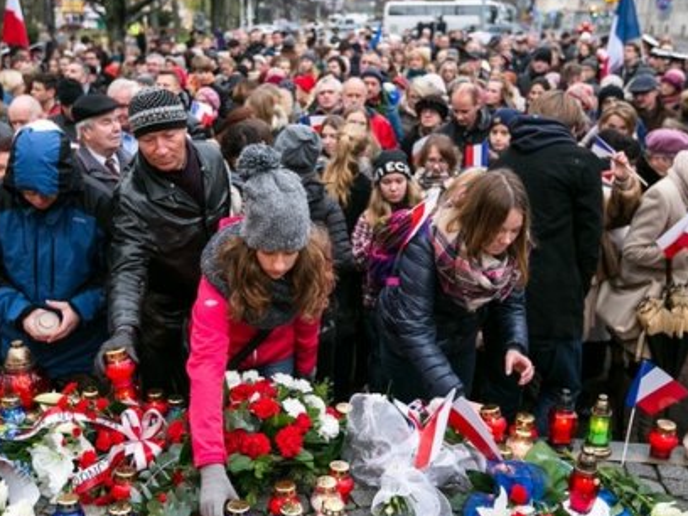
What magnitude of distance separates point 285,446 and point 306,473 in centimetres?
20

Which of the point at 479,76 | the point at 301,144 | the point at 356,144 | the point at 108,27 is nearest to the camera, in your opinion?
the point at 301,144

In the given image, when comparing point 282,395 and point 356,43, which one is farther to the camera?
point 356,43

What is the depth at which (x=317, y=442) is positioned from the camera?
2937 mm

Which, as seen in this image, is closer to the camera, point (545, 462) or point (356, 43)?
point (545, 462)

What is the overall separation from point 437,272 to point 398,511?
41.1 inches

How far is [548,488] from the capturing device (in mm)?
2805

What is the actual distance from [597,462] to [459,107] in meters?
4.61

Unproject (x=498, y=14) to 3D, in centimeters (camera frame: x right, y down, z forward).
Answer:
(916, -1452, 4963)

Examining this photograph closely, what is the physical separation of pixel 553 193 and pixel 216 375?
2.29 meters

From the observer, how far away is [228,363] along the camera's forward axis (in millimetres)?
3109

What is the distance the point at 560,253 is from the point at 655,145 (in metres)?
1.71

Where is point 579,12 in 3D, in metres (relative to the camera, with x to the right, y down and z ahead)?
(19.35, -20.23, 69.10)

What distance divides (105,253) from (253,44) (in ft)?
59.7

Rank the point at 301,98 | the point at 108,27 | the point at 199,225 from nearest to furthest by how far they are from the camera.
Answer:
1. the point at 199,225
2. the point at 301,98
3. the point at 108,27

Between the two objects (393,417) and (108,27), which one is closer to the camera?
(393,417)

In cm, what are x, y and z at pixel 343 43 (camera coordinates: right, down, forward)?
(-4, -544, 2077)

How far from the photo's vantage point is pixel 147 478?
109 inches

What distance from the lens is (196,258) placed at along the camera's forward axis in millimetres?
3634

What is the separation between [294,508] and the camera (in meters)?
2.55

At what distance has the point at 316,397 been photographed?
121 inches

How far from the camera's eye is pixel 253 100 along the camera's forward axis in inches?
264

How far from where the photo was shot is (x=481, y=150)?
6.03m
